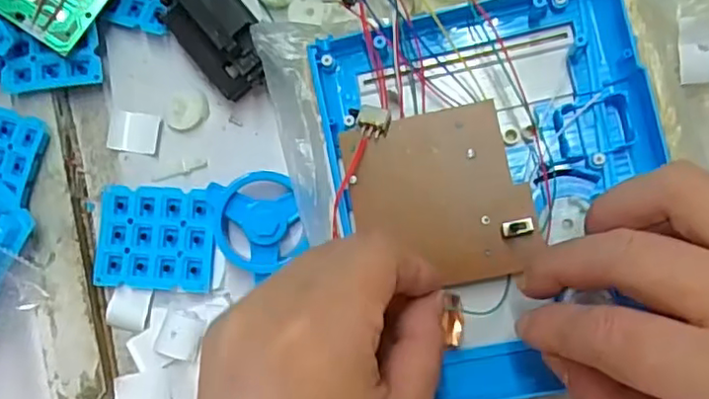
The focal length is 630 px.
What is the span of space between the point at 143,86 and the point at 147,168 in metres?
0.04

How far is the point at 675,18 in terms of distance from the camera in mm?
273

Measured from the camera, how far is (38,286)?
0.31 m

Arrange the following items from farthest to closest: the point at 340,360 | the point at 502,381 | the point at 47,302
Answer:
the point at 47,302 → the point at 502,381 → the point at 340,360

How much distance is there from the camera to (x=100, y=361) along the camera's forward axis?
0.31m

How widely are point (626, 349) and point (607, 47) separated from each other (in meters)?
0.13

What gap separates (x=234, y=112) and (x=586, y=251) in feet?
0.62

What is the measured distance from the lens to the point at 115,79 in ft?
1.10

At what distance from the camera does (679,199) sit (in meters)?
0.20

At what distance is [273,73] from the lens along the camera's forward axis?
0.937ft

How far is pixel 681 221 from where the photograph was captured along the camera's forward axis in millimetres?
198

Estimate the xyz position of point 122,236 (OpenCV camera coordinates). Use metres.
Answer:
(-0.117, 0.019, 0.318)

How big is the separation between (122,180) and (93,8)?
8.7cm

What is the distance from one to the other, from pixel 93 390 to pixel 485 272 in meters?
0.20

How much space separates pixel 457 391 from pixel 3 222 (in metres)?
0.23

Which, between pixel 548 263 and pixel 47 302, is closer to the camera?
pixel 548 263

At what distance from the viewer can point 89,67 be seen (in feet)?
1.05

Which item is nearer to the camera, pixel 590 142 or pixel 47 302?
pixel 590 142

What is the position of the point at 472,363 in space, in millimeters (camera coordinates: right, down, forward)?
(50, 69, 265)

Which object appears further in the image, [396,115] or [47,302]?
[47,302]

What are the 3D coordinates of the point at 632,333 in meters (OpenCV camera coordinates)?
(0.083, 0.040, 0.188)

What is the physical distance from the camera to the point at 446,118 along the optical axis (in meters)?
0.27

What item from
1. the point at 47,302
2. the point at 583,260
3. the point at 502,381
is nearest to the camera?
the point at 583,260
